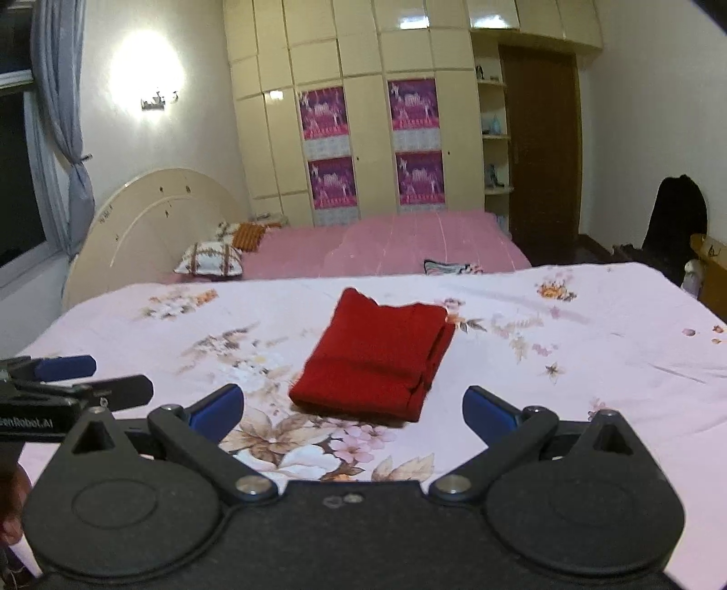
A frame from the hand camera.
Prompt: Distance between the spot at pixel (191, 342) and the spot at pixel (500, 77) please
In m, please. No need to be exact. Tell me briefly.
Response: approx 3.4 m

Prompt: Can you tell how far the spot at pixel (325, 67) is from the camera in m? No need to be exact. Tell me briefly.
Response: Somewhere near 2.3 m.

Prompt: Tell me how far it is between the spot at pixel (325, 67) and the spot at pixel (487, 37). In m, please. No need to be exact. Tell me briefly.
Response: 1.5 m or so.

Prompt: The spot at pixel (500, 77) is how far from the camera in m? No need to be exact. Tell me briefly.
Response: 2.5 m, roughly.

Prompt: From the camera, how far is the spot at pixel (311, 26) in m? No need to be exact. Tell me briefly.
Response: 2.1 m.

